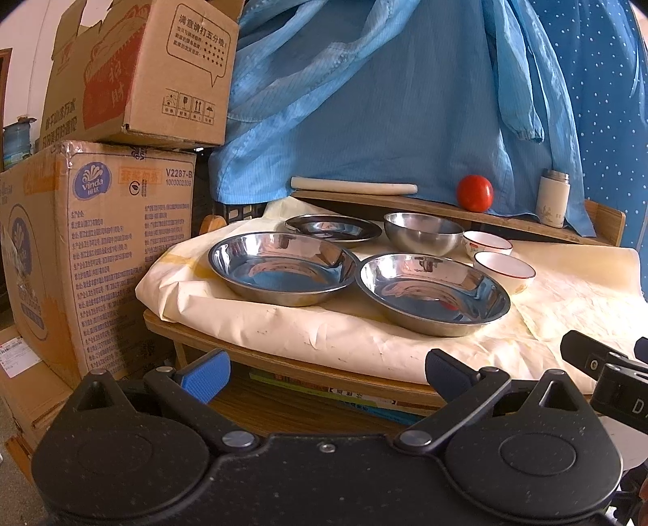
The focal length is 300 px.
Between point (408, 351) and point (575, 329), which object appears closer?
point (408, 351)

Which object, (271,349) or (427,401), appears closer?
(427,401)

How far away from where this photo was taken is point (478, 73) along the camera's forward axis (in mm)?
396

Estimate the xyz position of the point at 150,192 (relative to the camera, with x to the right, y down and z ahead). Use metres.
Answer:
(-0.205, -0.102, 0.300)

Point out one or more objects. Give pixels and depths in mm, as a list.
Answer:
- steel plates [432,292]: 320 mm

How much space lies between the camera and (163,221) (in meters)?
0.332

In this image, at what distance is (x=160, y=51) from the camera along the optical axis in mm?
205

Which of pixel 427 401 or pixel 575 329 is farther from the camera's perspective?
pixel 575 329

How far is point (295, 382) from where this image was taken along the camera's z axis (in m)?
0.239

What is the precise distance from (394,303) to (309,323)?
10.0cm

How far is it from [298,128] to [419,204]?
0.256 meters

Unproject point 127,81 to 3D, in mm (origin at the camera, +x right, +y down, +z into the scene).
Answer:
(-188, -187, 193)

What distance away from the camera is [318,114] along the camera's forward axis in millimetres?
494

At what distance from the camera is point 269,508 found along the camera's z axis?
40mm

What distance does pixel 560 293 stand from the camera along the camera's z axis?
1.118 ft

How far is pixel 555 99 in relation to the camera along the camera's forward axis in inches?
15.08

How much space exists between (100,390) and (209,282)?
205 mm

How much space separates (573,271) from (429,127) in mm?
383
